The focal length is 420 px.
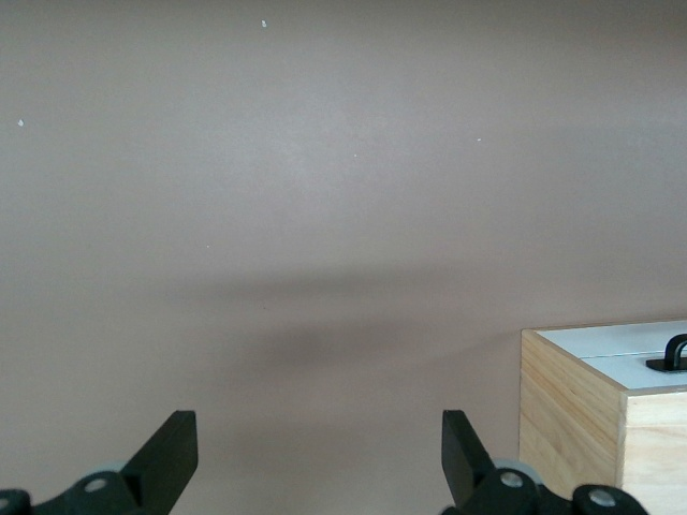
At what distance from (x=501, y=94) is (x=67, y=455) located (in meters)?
0.763

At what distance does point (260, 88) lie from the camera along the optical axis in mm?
514

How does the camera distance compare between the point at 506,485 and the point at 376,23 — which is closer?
the point at 506,485

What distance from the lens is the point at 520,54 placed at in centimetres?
52.6

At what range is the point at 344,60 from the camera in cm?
51.5

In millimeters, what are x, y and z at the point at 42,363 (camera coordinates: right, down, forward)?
(-406, 135, 550)

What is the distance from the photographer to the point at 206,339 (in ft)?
1.835

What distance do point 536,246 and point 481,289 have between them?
9.5cm

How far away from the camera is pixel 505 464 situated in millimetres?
590

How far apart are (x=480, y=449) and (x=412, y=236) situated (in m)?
0.446

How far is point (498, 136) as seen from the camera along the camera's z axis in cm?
54.1

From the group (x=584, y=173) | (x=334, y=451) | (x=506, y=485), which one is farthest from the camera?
(x=334, y=451)

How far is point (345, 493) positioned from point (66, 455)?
39.5 cm

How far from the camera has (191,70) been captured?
50.5 cm

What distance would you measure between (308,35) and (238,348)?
1.350 ft

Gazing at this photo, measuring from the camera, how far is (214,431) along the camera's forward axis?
1.903ft

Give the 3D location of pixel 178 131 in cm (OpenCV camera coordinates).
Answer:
(-20.9, -16.3, 51.5)

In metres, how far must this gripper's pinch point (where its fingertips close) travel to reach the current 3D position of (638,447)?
0.386

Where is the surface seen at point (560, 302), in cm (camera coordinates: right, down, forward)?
(30.2, 5.6, 58.4)

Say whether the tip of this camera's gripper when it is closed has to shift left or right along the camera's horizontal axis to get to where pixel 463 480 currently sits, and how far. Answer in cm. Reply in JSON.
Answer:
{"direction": "right", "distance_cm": 4.5}

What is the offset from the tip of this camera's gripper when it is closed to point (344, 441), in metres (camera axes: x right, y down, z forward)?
(0.006, 0.196, 0.432)

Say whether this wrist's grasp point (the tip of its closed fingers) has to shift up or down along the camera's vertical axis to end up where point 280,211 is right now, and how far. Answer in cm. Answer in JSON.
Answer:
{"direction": "up", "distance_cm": 12.7}

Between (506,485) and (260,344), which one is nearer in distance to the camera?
(506,485)

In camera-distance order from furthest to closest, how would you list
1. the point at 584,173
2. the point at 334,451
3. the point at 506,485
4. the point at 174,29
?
the point at 334,451 → the point at 584,173 → the point at 174,29 → the point at 506,485

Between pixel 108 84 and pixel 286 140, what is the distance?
0.223 metres

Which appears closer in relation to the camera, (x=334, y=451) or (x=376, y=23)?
(x=376, y=23)

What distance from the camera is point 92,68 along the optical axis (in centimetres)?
49.8
